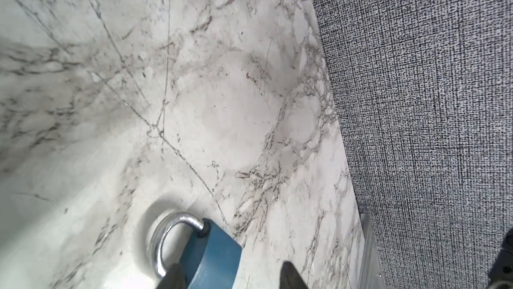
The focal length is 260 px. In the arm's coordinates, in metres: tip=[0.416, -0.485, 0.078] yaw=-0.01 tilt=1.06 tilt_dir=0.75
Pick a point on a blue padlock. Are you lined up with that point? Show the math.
Blue padlock: pixel (210, 257)
Where the gripper would land if lowered straight down: (126, 250)
Gap right in the image: about 0.047 m
Gap up in the image: about -0.011 m
Image right, in the arm's axes = (cos(yaw), sin(yaw)) = (cos(-0.01), sin(-0.01)) = (1.000, -0.010)
Image up, in the arm's axes = (-sin(yaw), cos(yaw)) = (0.010, 1.000)
Move = gap right * image right + gap up * image up = 0.047 * (1.000, -0.010) + (-0.011) * (0.010, 1.000) = (0.047, -0.011) m
Goal = tip + move = (0.416, -0.485) + (0.047, -0.011) = (0.463, -0.496) m
Distance to move = sqrt(0.047^2 + (-0.011)^2) = 0.048 m
Lined up (within 0.02 m)? 0.048 >= 0.02, so no
